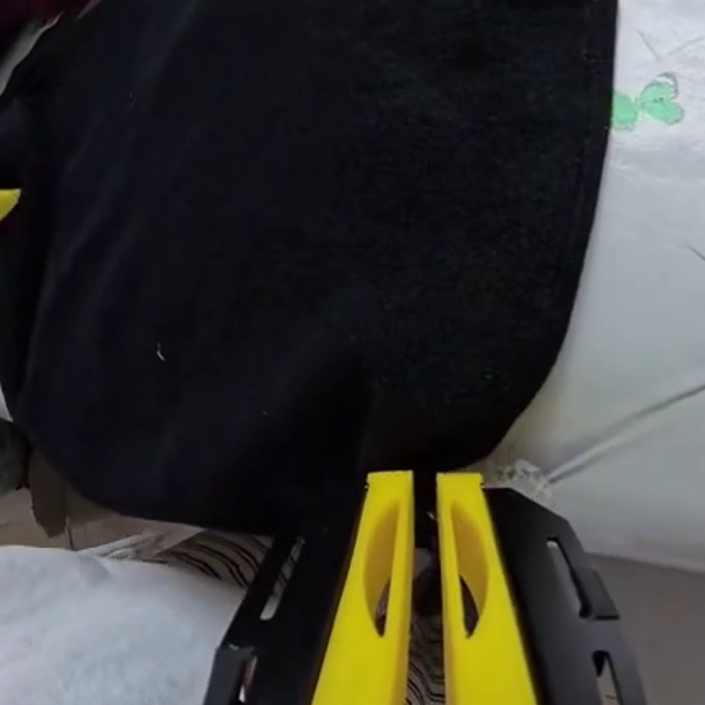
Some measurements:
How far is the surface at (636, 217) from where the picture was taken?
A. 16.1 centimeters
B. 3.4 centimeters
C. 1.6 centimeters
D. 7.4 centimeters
A
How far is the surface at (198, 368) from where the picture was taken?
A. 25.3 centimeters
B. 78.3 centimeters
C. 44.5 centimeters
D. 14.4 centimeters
A
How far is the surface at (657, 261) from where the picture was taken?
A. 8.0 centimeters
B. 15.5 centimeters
B
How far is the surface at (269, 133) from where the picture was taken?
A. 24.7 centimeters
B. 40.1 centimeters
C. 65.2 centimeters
A
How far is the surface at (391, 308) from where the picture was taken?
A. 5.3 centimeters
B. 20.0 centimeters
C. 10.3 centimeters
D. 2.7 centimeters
B
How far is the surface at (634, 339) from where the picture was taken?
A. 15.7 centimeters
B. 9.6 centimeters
A
